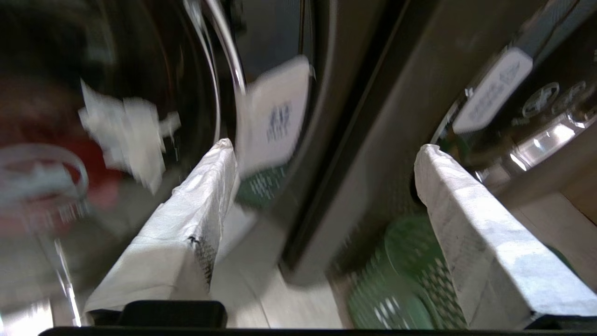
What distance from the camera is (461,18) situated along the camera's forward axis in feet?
0.813
